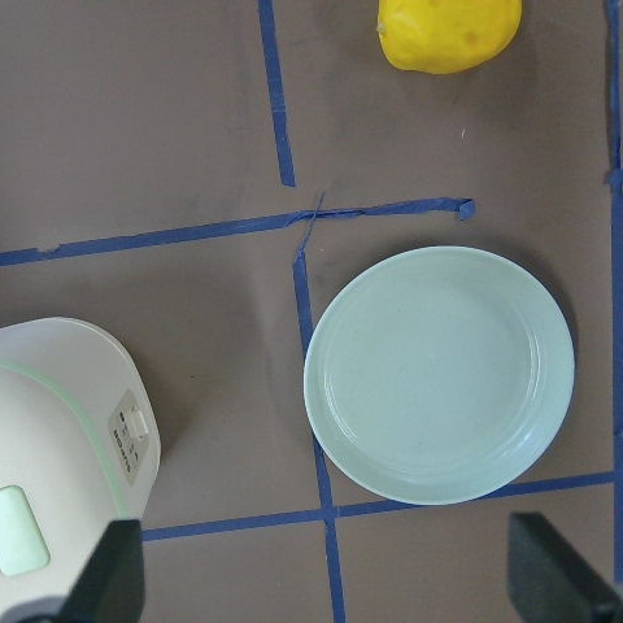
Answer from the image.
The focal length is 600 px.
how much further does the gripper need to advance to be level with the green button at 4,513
4.8 inches.
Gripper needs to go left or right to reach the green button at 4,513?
Left.
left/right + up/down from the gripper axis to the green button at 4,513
Left by 5.6 inches and down by 1.9 inches.
